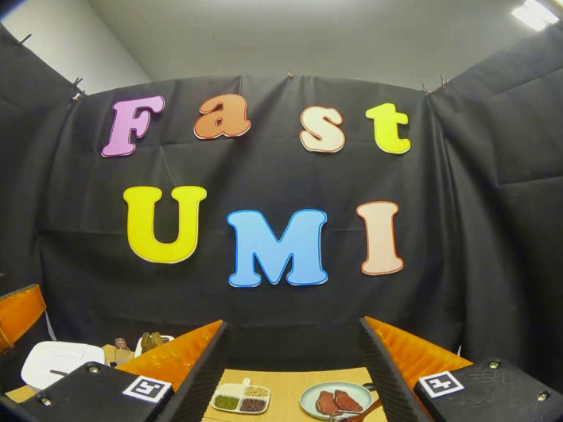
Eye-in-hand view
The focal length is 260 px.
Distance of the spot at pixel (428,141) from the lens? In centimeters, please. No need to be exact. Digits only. 104
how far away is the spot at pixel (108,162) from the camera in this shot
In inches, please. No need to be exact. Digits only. 35
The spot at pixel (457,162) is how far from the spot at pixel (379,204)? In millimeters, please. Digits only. 449
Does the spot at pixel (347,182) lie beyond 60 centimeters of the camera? yep
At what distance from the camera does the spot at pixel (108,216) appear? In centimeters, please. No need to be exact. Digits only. 84
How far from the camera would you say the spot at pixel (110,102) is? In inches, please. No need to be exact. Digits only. 37
